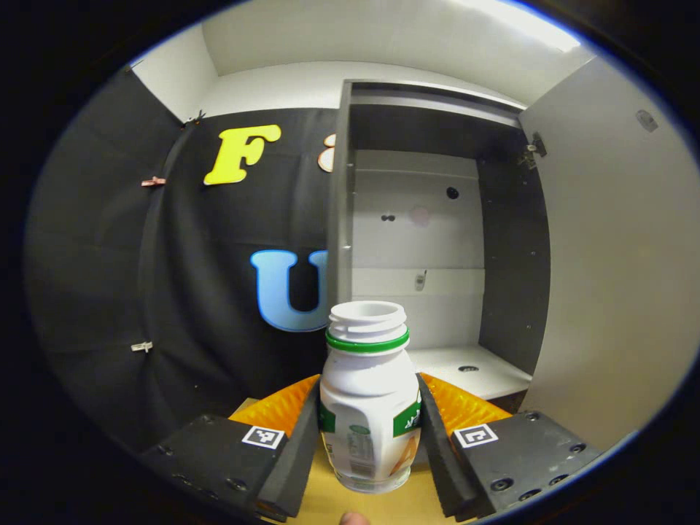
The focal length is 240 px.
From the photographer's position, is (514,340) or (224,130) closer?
(514,340)

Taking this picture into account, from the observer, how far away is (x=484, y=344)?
1.653 feet

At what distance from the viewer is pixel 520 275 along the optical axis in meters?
0.381

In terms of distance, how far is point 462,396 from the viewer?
94 millimetres

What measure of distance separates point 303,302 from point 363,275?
26.7cm

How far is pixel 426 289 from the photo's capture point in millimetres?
552

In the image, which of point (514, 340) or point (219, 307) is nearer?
point (514, 340)

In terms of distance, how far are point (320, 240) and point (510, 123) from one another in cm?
64.7

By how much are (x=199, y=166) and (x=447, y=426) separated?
105.1 centimetres

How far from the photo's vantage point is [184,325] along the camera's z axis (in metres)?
0.687

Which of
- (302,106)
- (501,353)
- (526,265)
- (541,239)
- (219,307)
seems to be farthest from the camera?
(302,106)

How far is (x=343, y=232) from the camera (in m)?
0.302

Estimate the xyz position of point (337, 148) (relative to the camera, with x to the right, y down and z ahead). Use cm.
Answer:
(-2.1, -18.0, 29.0)

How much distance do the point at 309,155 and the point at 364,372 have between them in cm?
86.1

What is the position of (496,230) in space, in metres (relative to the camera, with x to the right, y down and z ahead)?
(0.353, -0.092, 0.482)

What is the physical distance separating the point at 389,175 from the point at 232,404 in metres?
1.101

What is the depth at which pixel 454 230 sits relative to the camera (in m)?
0.558

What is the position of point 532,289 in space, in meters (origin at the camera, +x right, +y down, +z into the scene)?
(0.340, 0.058, 0.336)

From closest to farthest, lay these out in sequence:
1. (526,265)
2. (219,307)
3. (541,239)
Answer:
(541,239)
(526,265)
(219,307)

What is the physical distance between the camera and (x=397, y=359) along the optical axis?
9.7cm

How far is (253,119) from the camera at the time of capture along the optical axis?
30.25 inches

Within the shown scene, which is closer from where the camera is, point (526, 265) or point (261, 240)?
point (526, 265)

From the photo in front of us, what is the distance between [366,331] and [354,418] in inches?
1.92
